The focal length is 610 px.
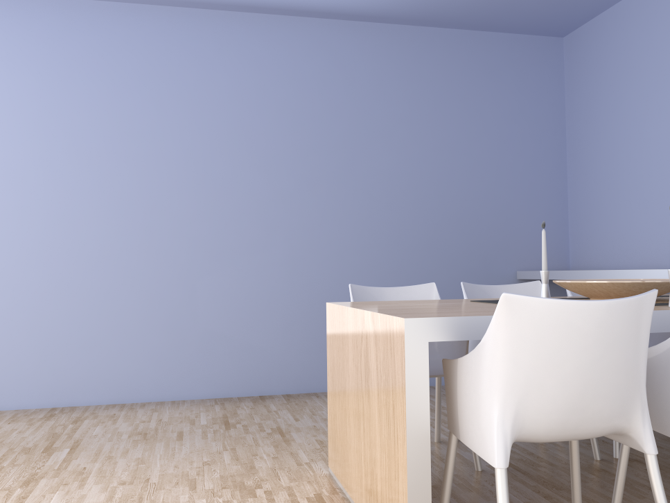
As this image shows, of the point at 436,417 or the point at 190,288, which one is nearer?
the point at 436,417

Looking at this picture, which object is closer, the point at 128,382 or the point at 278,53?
the point at 128,382

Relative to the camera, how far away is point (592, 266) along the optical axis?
4.59m

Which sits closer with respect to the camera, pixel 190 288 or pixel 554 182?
pixel 190 288

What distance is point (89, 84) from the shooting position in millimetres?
4088

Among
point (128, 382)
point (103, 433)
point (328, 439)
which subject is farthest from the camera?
point (128, 382)

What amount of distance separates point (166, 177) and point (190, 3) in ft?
3.93

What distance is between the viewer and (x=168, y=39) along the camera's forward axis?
4.22 meters

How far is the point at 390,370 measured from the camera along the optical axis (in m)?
1.80

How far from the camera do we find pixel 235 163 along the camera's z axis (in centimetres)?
429

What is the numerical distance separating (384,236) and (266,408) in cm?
150

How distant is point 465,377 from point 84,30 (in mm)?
3643

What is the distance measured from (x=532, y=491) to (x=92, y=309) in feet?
9.65

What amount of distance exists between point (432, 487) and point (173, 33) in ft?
11.1

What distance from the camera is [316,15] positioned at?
4.42m

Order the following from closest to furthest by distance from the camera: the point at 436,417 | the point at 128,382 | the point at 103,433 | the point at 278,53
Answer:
1. the point at 436,417
2. the point at 103,433
3. the point at 128,382
4. the point at 278,53

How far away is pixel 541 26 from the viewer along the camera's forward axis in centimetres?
469

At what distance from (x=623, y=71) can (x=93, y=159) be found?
3649 mm

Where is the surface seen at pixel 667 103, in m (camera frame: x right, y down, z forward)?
(2.08, -0.93, 3.86)

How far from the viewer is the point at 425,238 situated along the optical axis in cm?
459

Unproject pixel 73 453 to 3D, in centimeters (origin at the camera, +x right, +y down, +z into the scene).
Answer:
(-125, 97, 293)

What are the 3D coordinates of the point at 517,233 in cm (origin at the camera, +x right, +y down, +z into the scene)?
(141, -14, 476)

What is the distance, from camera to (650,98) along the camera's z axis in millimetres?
3993
